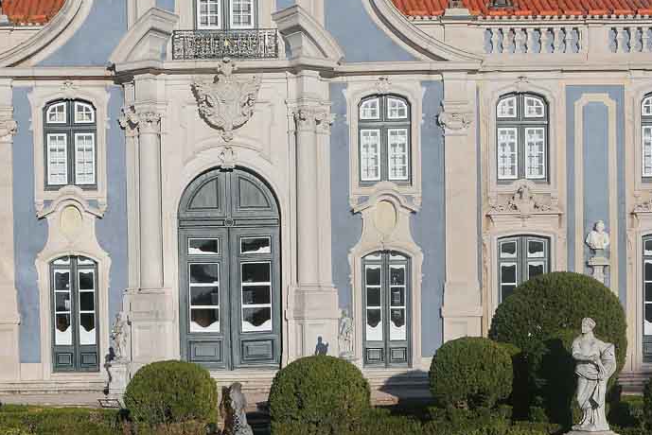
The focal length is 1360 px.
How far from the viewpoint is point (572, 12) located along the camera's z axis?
30458 millimetres

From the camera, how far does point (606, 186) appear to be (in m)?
30.7

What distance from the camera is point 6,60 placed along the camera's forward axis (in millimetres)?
29229

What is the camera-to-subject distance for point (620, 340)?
2537 cm

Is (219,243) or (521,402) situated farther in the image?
(219,243)

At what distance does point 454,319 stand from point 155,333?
21.5ft

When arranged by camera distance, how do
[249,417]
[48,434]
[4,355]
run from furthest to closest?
[4,355] > [249,417] > [48,434]

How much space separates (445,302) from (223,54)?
23.9 feet

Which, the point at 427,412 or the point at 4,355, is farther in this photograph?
the point at 4,355

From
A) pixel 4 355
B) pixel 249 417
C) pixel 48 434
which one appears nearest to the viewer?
pixel 48 434

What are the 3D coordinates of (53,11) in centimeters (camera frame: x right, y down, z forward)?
(-639, -484, 3149)

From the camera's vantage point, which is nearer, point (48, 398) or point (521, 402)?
point (521, 402)

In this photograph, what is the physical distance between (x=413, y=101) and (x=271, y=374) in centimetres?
676

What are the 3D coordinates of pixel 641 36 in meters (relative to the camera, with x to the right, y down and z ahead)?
(6.96, -4.02, 30.55)

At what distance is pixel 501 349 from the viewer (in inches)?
911

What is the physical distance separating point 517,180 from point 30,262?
11.0 m

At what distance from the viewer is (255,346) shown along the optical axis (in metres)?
29.8

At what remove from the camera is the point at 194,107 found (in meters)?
29.3

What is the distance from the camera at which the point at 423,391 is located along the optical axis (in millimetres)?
28846

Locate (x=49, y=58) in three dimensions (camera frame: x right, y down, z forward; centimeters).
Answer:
(-607, -351, 2951)

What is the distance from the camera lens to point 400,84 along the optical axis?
98.5ft

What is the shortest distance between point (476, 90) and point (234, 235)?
6.22 metres

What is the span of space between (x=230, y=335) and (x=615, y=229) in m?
8.88
